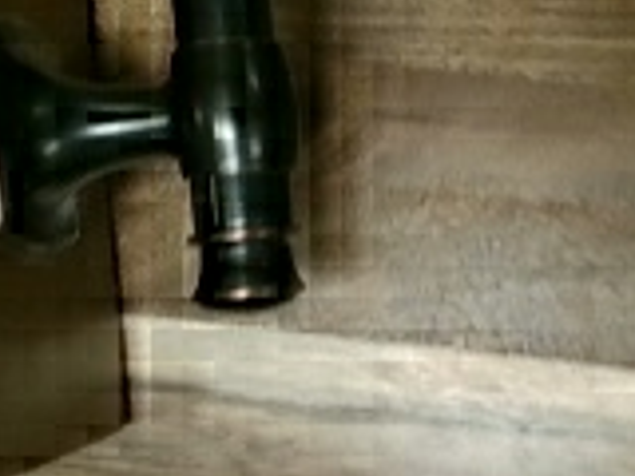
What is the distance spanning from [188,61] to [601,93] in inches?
4.49

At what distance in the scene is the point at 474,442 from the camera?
12.68 inches

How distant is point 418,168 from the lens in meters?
0.326

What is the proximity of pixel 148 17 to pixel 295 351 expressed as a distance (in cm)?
9.9

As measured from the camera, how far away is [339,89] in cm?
33.1

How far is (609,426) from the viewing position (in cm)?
31.5

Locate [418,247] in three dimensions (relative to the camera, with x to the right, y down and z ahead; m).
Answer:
(0.027, 0.003, 0.326)

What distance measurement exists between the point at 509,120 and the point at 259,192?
8.7 cm

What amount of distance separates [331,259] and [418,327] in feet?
0.097

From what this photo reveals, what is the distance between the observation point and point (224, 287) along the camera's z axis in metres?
0.267

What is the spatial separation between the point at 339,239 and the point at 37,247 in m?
0.086

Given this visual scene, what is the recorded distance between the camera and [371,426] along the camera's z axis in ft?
1.074

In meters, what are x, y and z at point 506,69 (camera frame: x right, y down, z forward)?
(0.050, -0.045, 0.322)

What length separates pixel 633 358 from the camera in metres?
0.314

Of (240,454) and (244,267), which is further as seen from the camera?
(240,454)

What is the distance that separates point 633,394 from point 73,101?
15.8 cm

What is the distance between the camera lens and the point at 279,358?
33.2cm

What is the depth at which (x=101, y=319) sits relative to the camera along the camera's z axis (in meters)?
0.325

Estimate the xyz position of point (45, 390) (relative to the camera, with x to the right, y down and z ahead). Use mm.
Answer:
(-61, 35, 288)
